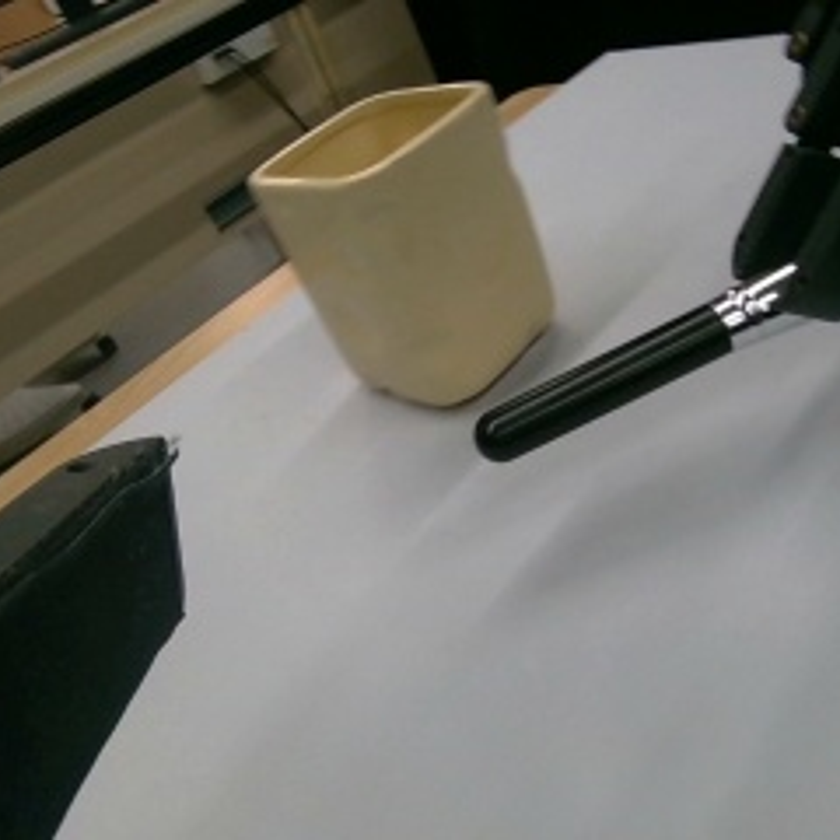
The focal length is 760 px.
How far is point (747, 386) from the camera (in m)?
0.279
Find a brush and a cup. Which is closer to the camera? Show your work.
Brush: at (617, 372), depth: about 21.9 cm
Cup: at (407, 236), depth: about 27.4 cm
Depths: 21.9 < 27.4
Closer: brush
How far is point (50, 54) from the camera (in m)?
1.416
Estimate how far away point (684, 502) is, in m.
0.248
